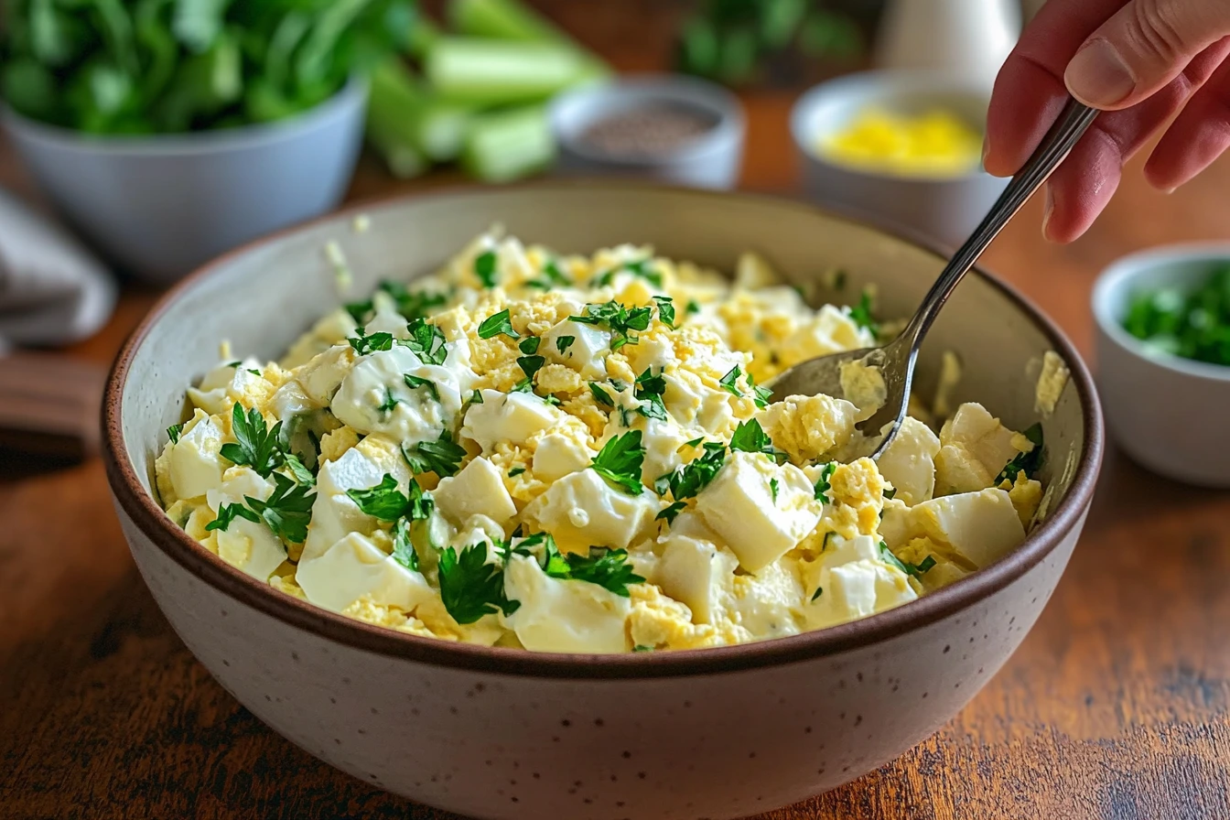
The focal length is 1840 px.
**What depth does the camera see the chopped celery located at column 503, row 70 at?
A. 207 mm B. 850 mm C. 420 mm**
B

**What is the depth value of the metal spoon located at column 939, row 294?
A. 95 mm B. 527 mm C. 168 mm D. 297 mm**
B

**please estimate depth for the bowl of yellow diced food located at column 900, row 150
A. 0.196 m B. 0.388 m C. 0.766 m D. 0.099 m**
C

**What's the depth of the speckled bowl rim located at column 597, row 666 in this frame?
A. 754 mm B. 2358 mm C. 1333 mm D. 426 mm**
D

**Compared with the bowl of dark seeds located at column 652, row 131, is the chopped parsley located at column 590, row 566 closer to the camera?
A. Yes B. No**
A

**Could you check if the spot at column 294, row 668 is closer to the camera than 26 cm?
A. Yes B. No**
B

